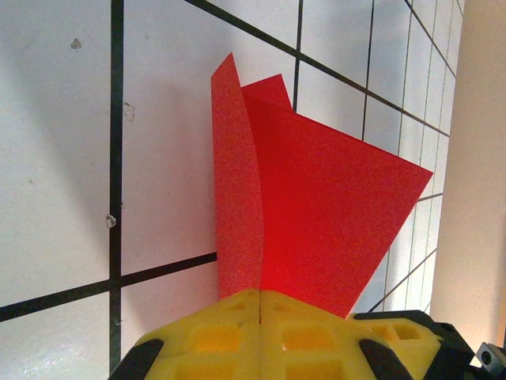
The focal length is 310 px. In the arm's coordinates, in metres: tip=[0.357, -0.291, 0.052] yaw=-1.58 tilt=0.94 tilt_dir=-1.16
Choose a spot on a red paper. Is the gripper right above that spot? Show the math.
Red paper: at (315, 203)
Spot straight below the gripper: (171, 272)
Gap right in the picture ≈ 0.036 m
Gap up in the picture ≈ 0.026 m
Picture right, in the arm's axes = (cos(yaw), sin(yaw)) = (cos(-1.58), sin(-1.58)) = (-0.009, -1.000)
Picture up, in the arm's axes = (-sin(yaw), cos(yaw)) = (1.000, -0.009)
Move = gap right * picture right + gap up * picture up = 0.036 * (-0.009, -1.000) + 0.026 * (1.000, -0.009) = (0.026, -0.036) m
Target = tip + move = (0.357, -0.291) + (0.026, -0.036) = (0.383, -0.327) m
Length of the move = sqrt(0.026^2 + (-0.036)^2) = 0.044 m
Lined up (within 0.02 m)? 0.044 >= 0.02, so no
